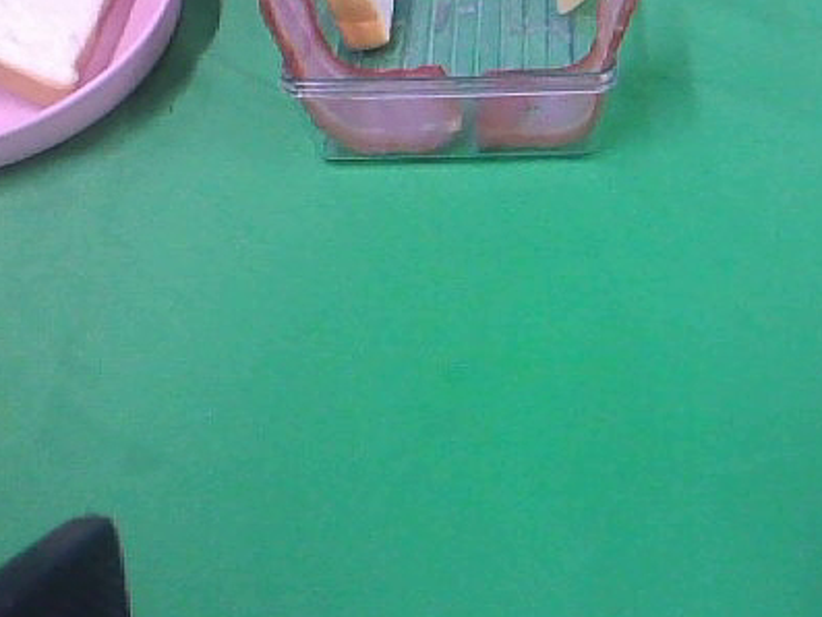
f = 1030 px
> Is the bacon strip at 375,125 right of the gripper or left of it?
Confirmed: left.
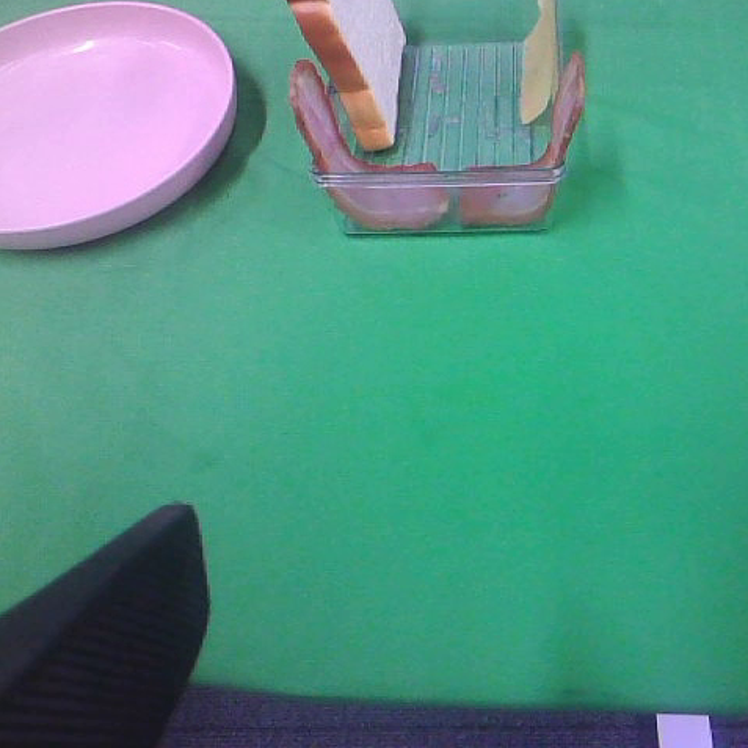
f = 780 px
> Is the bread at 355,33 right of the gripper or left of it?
Confirmed: left.
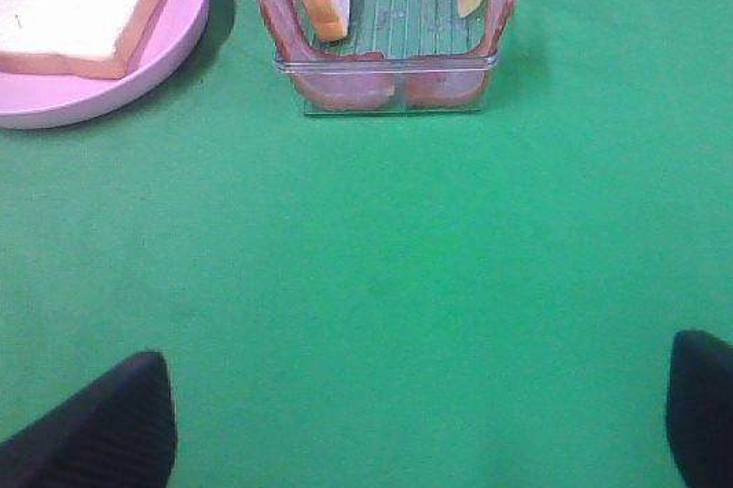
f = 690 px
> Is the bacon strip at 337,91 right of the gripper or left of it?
Confirmed: left.
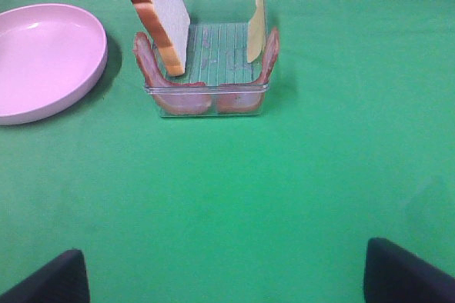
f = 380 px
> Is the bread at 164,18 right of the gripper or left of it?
Confirmed: left.
